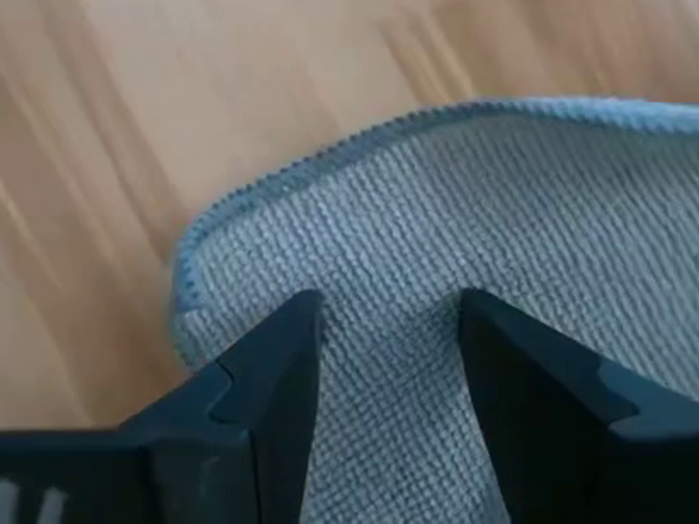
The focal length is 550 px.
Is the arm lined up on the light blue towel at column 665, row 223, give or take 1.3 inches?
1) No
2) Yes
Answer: 1)
